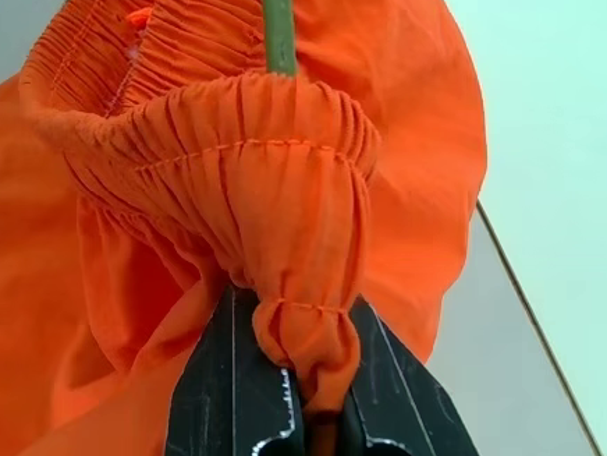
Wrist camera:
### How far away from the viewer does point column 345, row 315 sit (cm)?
The camera is separated from point column 345, row 315 by 6.6 centimeters.

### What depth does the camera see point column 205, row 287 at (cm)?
In this image, the depth of point column 205, row 287 is roughly 9.5 centimeters.

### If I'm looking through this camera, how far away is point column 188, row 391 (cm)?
In this image, the depth of point column 188, row 391 is roughly 6.1 centimeters.

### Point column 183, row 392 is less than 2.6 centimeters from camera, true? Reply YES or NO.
NO

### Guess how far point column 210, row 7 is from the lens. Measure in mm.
Seen from the camera, point column 210, row 7 lies at a depth of 119 millimeters.

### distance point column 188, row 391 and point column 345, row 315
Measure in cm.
The straight-line distance between point column 188, row 391 and point column 345, row 315 is 2.1 centimeters.

